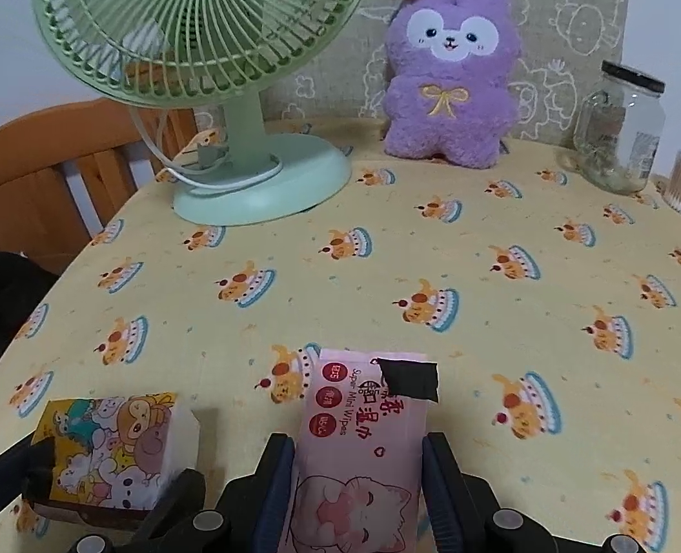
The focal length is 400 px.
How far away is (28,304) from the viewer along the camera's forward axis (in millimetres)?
562

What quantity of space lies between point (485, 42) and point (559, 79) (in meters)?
0.148

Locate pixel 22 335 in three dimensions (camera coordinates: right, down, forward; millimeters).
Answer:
(-256, 34, 242)

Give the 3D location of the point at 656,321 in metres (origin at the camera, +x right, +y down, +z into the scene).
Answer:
(0.217, 0.021, 0.210)

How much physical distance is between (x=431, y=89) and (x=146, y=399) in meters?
0.360

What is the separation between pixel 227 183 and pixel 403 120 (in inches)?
7.30

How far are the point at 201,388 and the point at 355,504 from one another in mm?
127

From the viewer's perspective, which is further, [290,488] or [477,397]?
[477,397]

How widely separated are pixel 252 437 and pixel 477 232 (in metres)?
0.219

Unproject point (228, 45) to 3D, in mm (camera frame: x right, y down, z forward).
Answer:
(-69, -148, 213)

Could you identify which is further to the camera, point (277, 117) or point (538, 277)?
point (277, 117)

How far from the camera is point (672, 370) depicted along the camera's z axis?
178mm

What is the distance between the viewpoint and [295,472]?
0.107 m

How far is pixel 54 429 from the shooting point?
0.410 feet

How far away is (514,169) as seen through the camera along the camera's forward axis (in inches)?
15.28

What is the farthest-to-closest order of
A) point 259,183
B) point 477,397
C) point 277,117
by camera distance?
1. point 277,117
2. point 259,183
3. point 477,397

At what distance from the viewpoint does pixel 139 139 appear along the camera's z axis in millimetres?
515

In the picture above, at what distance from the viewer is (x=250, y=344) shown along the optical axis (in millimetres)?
219

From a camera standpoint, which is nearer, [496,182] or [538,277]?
[538,277]

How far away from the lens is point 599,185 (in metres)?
0.366

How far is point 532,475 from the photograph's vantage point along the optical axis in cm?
14.5

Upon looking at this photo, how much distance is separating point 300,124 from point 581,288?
0.391 m

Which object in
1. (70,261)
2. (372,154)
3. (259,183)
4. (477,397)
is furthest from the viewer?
(70,261)
